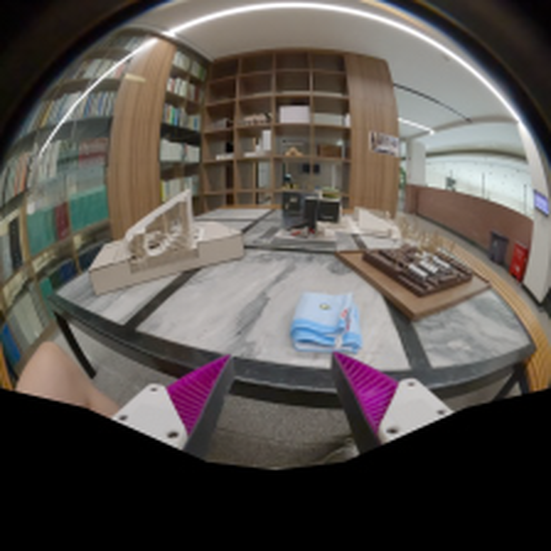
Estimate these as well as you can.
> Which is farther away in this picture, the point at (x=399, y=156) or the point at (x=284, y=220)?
The point at (x=399, y=156).
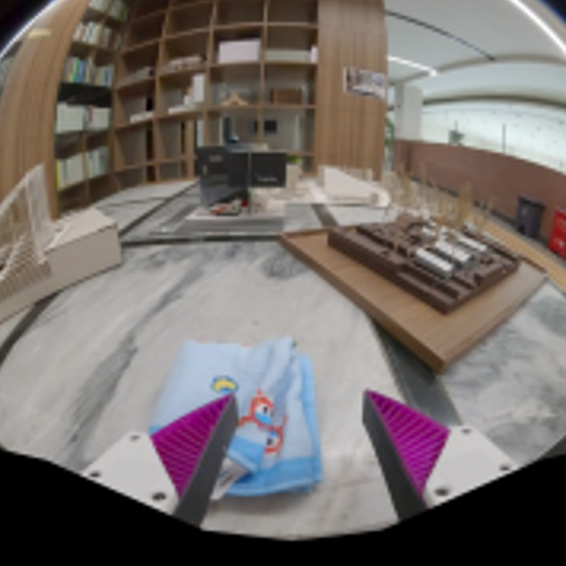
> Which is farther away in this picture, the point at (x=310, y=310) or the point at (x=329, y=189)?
The point at (x=329, y=189).
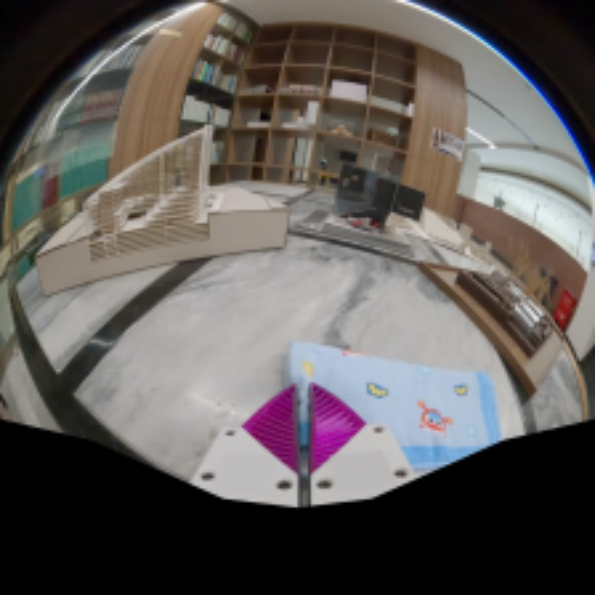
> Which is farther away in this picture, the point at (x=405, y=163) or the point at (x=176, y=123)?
The point at (x=405, y=163).
